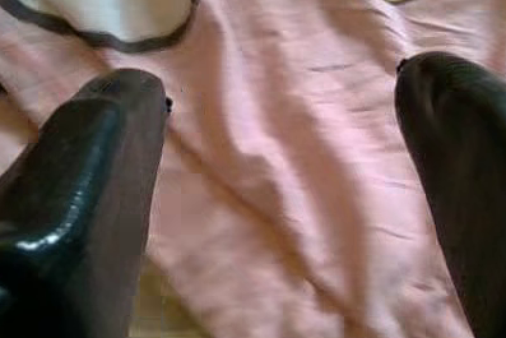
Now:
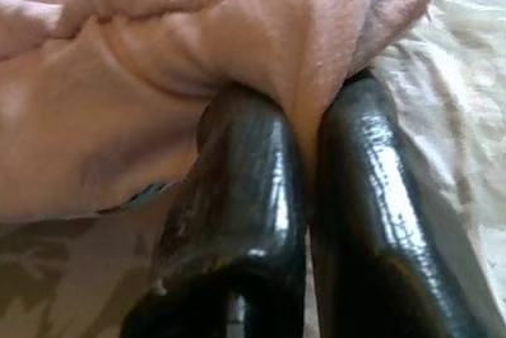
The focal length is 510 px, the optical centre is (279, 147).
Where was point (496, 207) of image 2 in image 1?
out of view
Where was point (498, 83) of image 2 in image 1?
out of view
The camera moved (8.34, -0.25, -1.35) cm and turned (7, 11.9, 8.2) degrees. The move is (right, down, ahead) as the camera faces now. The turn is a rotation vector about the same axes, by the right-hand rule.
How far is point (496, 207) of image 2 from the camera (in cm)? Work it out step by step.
Match in image 1: out of view, so can't triangulate
Estimated depth ≈ 30.6 cm
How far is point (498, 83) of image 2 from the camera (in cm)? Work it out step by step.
Match in image 1: out of view, so can't triangulate
Estimated depth ≈ 39.1 cm
